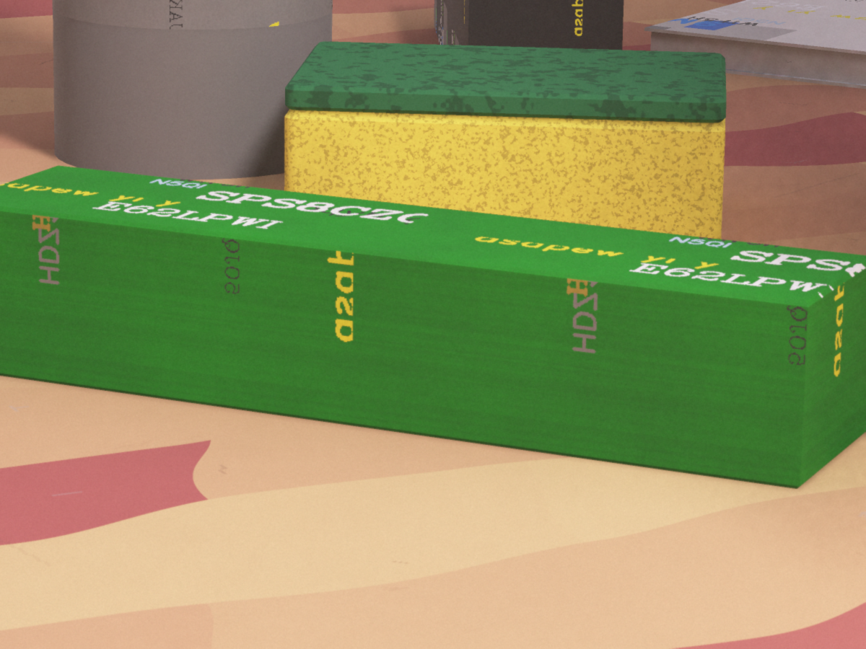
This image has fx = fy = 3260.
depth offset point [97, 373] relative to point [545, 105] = -12.5cm
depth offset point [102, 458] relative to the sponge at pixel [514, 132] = -17.2cm
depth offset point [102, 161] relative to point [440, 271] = 24.8cm
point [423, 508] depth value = 58.4cm
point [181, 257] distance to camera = 64.2cm
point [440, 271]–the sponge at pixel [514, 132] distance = 16.9cm
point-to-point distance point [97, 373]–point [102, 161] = 21.9cm
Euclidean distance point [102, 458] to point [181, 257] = 5.1cm
